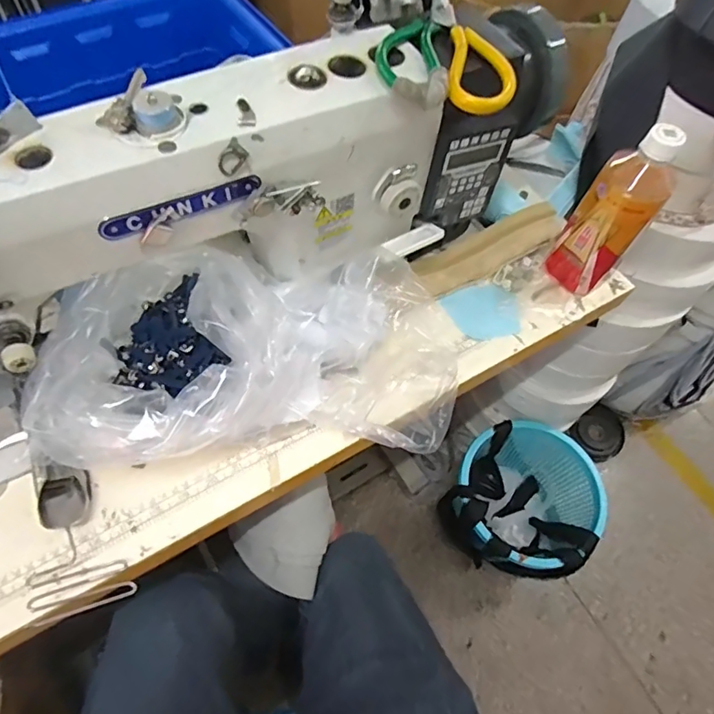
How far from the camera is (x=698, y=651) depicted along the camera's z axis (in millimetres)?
997

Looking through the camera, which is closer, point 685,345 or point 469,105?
point 469,105

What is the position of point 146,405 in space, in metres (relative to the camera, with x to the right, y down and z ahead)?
(-0.162, 0.038, 0.380)

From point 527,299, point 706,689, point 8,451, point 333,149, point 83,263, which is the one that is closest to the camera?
point 83,263

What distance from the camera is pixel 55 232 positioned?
1.075 feet

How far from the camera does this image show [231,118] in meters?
0.355

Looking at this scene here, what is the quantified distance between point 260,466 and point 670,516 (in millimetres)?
1063

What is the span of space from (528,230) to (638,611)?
2.861 feet

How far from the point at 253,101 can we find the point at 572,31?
0.822 metres

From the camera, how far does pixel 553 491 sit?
101.3cm

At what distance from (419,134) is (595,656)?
102.8cm

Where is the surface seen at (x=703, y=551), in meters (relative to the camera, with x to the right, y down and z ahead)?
(0.742, 0.419, 1.073)

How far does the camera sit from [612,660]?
37.86 inches

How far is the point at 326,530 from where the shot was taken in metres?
0.632

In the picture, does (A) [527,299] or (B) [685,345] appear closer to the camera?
(A) [527,299]

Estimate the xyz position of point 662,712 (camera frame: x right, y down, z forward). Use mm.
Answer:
(588, 685, 957)

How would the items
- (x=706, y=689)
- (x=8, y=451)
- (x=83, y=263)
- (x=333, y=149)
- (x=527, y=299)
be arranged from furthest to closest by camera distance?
(x=706, y=689)
(x=527, y=299)
(x=8, y=451)
(x=333, y=149)
(x=83, y=263)

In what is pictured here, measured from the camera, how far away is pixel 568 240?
53.6cm

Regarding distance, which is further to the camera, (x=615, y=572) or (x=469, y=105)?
(x=615, y=572)

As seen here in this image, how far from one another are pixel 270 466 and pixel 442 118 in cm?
33.8

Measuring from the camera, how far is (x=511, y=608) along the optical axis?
1.026 m

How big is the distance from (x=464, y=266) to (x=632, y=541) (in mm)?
879

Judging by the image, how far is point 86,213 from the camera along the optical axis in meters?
0.330
